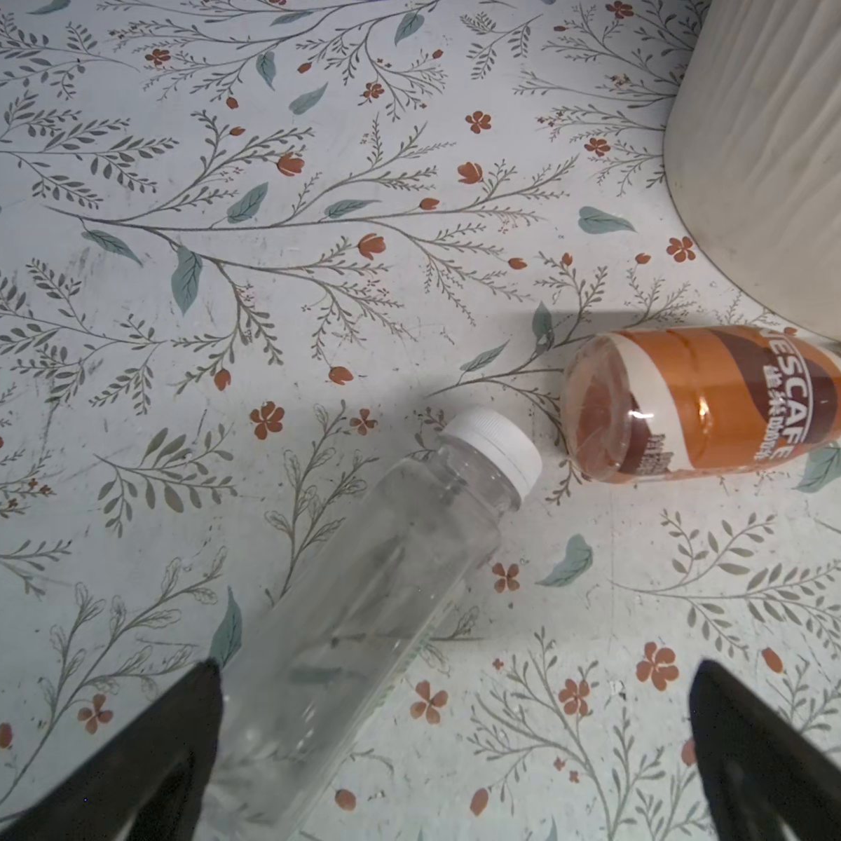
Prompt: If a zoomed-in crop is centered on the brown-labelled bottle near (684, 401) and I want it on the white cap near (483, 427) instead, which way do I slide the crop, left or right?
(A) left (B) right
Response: A

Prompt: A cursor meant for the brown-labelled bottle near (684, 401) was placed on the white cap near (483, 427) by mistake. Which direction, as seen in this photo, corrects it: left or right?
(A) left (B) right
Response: B

